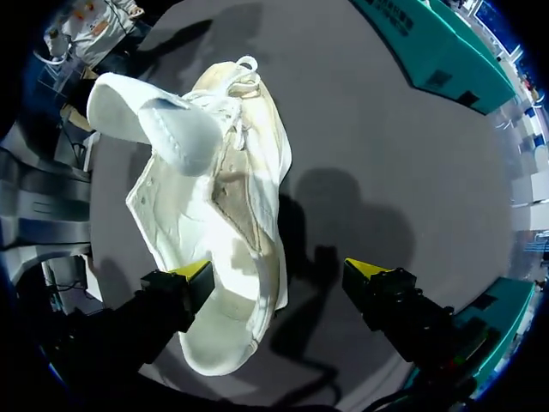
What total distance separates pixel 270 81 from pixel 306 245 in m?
0.213

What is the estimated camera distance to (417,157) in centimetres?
18.3

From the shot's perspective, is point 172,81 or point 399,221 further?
point 172,81

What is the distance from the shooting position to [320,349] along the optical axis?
166 millimetres

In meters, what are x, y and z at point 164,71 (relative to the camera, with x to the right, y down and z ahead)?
(-0.219, -0.242, 0.234)

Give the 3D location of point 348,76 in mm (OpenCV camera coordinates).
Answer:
(100, -172, 203)

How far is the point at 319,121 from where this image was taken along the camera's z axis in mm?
198

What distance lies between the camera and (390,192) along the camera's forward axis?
18.2cm

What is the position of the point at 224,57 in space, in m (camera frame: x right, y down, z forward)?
(-0.089, -0.228, 0.223)

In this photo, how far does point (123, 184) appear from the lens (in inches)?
8.34

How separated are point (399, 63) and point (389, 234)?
29.6 centimetres

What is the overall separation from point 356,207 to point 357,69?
0.205 m

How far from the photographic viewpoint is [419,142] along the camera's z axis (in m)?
0.185

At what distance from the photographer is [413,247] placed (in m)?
0.172

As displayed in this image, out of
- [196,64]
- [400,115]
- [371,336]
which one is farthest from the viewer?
[196,64]

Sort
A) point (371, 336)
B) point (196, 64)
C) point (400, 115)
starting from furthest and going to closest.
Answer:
point (196, 64) > point (400, 115) > point (371, 336)

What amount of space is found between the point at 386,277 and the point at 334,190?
0.419 feet

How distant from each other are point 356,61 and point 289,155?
20.2cm

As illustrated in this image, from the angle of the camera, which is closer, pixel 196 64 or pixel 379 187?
pixel 379 187

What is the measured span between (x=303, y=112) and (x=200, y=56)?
0.750 feet

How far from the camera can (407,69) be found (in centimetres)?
19.3

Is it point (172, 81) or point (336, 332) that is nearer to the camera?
point (336, 332)

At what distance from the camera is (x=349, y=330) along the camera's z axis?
166 millimetres
